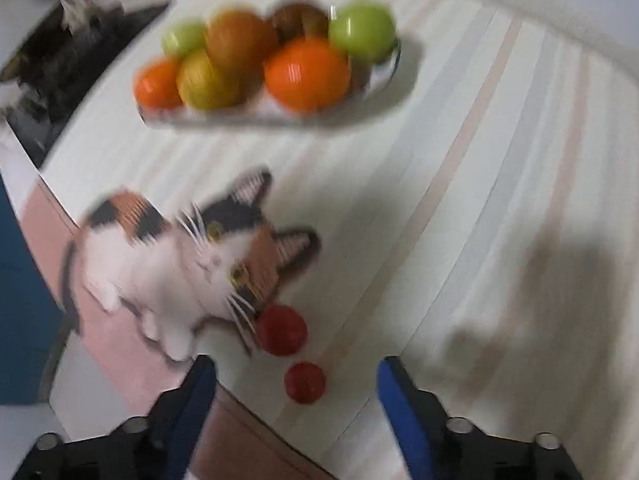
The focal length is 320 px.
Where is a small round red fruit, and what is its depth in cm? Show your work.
Position in the image: (305, 382)
Edge pixels: (284, 383), (325, 383)
Apparent size = 325 − 284 = 41 px
Actual size ≈ 2.6 cm
Distance = focal length × actual size ÷ apparent size = 320 × 2.6 ÷ 41 = 20.3 cm
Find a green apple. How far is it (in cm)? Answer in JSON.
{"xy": [363, 31], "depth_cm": 18.9}
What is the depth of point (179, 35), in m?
0.254
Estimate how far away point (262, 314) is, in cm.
22.8
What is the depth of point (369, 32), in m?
0.189
